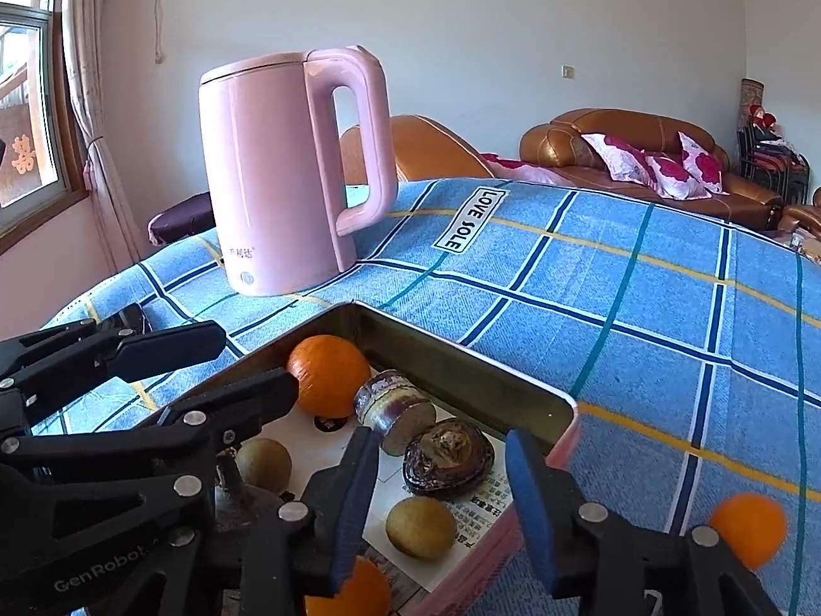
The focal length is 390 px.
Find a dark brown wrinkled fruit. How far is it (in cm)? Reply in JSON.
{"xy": [446, 461], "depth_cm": 15.6}
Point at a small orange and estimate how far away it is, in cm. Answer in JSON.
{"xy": [749, 521], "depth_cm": 10.6}
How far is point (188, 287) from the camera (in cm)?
35.1
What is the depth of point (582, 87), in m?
2.187
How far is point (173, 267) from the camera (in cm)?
35.6
